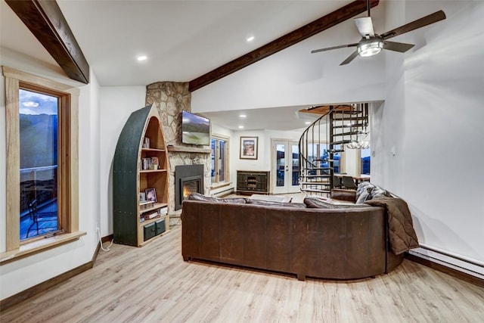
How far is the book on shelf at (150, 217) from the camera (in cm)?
361.3
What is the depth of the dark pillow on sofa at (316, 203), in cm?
248.0
